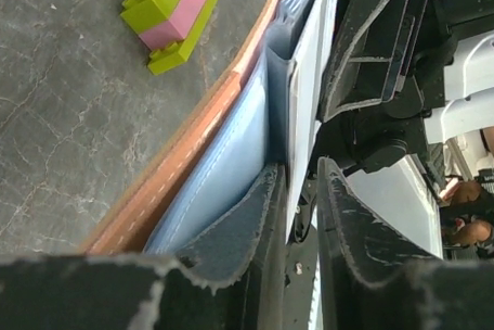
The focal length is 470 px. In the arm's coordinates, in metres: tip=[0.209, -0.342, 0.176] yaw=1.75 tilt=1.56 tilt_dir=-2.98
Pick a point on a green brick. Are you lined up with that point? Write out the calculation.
Green brick: at (148, 7)
Going straight down, the gripper lands at: (1, 266)
Offset right in the picture ~ 0.015 m
Offset up in the picture ~ 0.186 m
Picture right, in the arm's axes = (cos(yaw), sin(yaw)) = (cos(1.75), sin(1.75)) = (-0.178, 0.984)
Picture up, in the arm's axes = (-sin(yaw), cos(yaw)) = (-0.984, -0.178)
Move = offset right * picture right + offset up * picture up = 0.015 * (-0.178, 0.984) + 0.186 * (-0.984, -0.178) = (-0.186, -0.018) m
Goal = tip + move = (0.209, -0.342) + (-0.186, -0.018) = (0.023, -0.360) m
Distance to move = sqrt((-0.186)**2 + (-0.018)**2) = 0.187 m
Lined up (within 0.02 m)? 0.187 >= 0.02, so no
